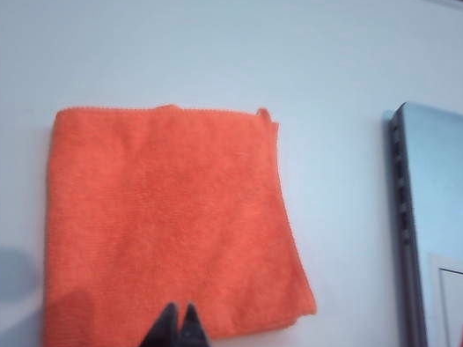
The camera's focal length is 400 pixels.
Compared with the fingertips, the orange rag at (165, 206) sits off to the side by 2.6 centimeters left.
The orange rag at (165, 206) lies ahead of the gripper tips, along the gripper axis, by 13.9 centimeters.
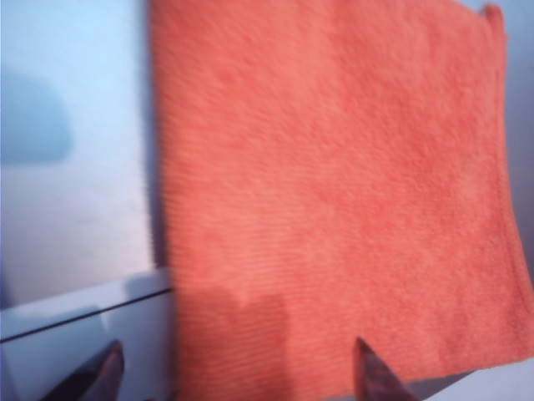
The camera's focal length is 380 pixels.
Compared with the fingertips, the orange rag at (336, 194) sits off to the side by 3.1 centimeters right.
The orange rag at (336, 194) lies ahead of the gripper tips, along the gripper axis, by 5.5 centimeters.
